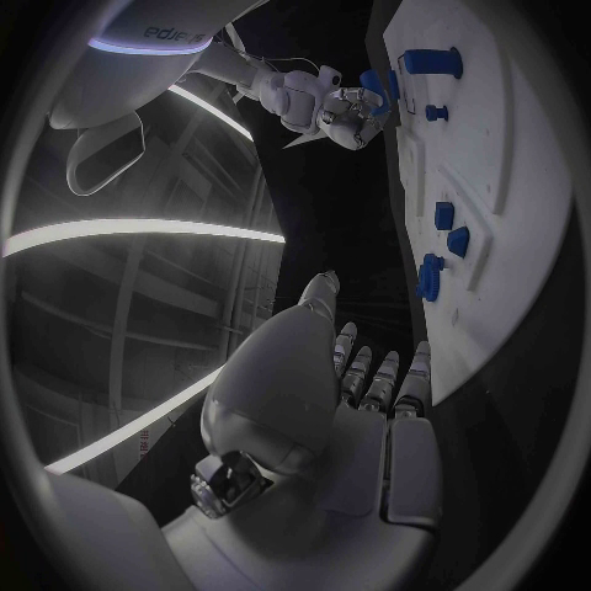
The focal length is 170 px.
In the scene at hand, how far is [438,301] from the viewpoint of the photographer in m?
0.16

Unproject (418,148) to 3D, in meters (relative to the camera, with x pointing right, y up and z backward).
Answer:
(0.157, 0.155, -0.151)

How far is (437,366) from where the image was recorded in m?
0.16

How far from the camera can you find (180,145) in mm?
1544

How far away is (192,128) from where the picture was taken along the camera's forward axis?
5.251ft

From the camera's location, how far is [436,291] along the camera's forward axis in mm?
163

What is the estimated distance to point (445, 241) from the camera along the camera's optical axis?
13.4 centimetres

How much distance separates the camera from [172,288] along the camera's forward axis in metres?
1.62

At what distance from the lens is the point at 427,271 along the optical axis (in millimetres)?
172

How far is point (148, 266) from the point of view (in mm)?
1508

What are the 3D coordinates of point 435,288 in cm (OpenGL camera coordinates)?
(16.8, 0.8, -16.3)
